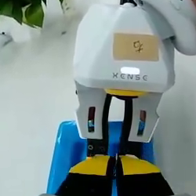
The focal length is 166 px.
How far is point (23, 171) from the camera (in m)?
0.208
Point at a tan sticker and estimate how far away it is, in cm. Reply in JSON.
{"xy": [135, 46], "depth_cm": 8.7}
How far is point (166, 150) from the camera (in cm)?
23.0
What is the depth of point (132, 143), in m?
0.161
